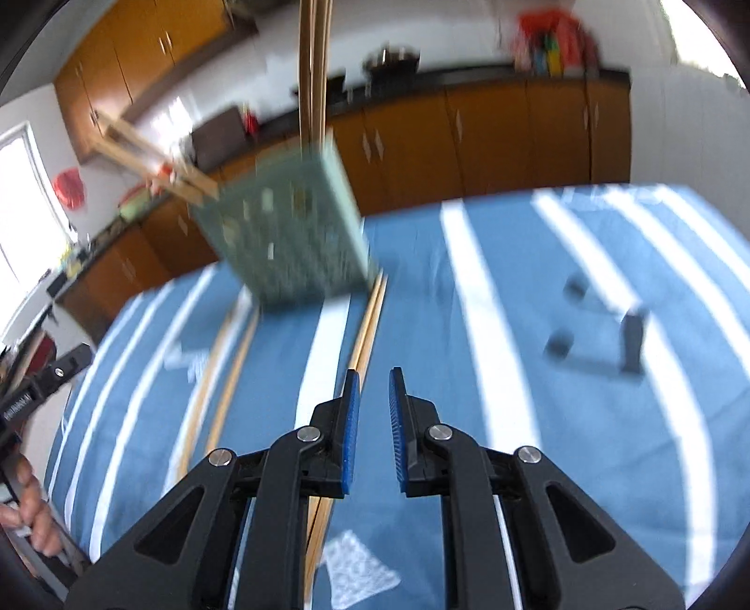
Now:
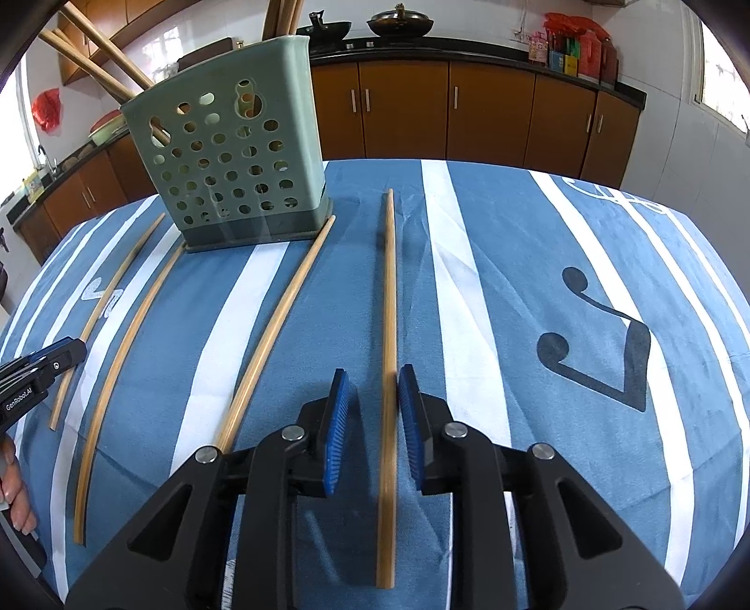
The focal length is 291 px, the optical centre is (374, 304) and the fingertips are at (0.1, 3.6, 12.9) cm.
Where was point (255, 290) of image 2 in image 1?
[332, 341]
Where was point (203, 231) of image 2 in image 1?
[277, 297]
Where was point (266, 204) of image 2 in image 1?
[325, 272]
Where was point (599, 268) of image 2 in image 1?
[598, 271]
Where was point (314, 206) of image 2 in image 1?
[365, 270]
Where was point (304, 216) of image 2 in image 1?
[359, 277]
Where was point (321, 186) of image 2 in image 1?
[366, 250]
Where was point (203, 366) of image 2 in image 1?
[302, 404]
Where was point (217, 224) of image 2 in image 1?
[288, 290]
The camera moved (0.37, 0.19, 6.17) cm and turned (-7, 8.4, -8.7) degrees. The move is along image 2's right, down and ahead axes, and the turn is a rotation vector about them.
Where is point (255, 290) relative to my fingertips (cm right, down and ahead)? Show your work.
Match in image 1: (332, 341)
Lens distortion: too large to triangulate
Depth: about 17.8 cm
Right of the camera: about -7.8 cm
Down from the camera: about -0.9 cm
From the fingertips = (right, down, depth) - fingertips = (-7.8, -0.9, 17.8) - (0.1, 3.6, 12.9) = (-7.9, -4.5, 4.9) cm
Is that point where the fingertips would close? no
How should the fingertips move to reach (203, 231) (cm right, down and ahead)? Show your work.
Match in image 1: (277, 297)
Lens distortion: too large to triangulate
Depth: about 20.0 cm
Right of the camera: about -13.9 cm
Down from the camera: about -5.9 cm
From the fingertips = (right, down, depth) - fingertips = (-13.9, -5.9, 20.0) - (0.1, 3.6, 12.9) = (-14.0, -9.5, 7.1) cm
Is that point where the fingertips would close? no
